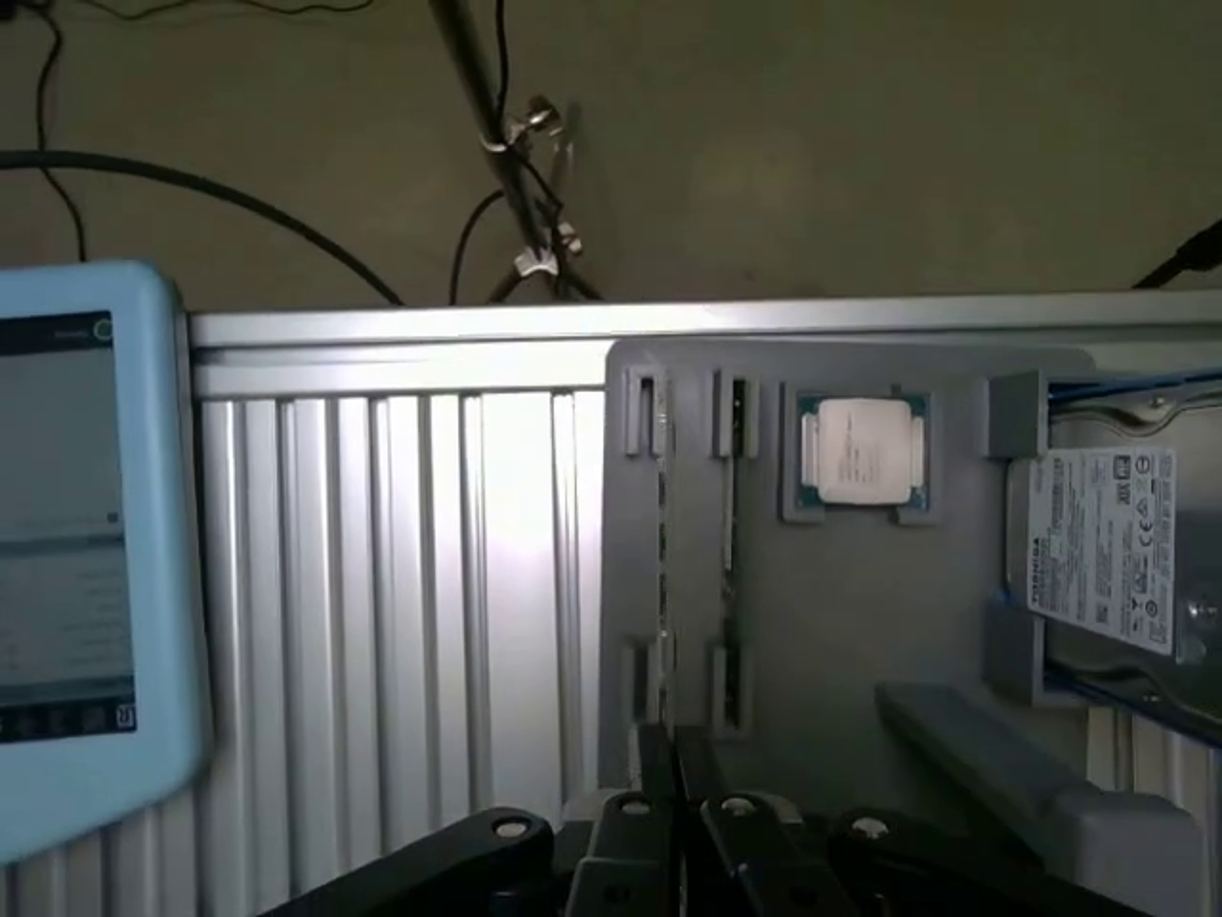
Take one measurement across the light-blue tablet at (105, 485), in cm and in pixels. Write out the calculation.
Real size ≈ 21.4 cm
Edge pixels: (105, 264), (105, 822)
Size in the image = 822 - 264 = 558 px
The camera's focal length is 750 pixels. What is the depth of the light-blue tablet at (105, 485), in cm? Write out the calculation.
Depth = focal length * real size / size in the image = 750 * 21.4 / 558 = 28.8 cm
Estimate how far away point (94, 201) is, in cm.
119.4
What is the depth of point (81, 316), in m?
0.292
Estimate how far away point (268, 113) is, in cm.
119.1
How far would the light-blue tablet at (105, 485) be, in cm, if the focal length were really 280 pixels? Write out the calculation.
Depth = focal length * real size / size in the image = 280 * 21.4 / 558 = 10.7 cm
